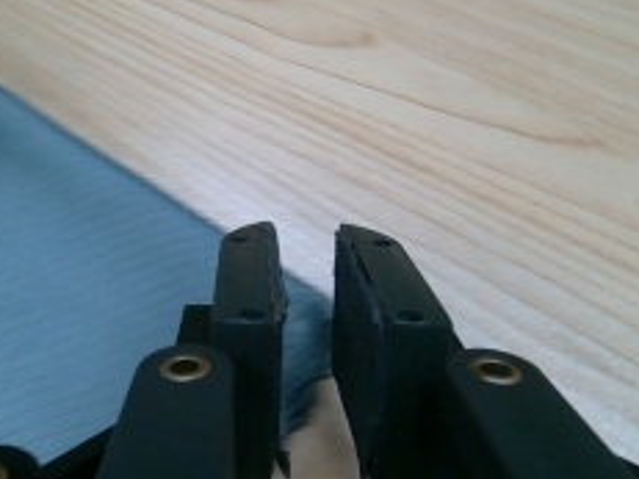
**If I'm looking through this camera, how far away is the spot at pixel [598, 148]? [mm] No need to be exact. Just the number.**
156

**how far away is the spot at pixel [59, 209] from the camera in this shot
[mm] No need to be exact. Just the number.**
137

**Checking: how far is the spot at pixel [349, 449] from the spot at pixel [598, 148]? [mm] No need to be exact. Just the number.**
98

